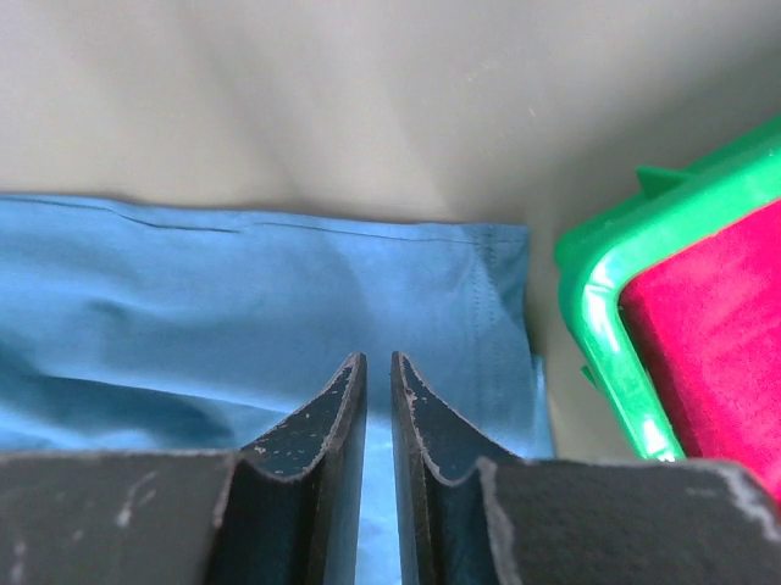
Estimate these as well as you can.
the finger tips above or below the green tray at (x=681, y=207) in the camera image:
below
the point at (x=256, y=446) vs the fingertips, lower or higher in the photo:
lower
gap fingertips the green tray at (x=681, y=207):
9 cm
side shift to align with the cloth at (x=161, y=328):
8 cm left
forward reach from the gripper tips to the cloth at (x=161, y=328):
3 cm
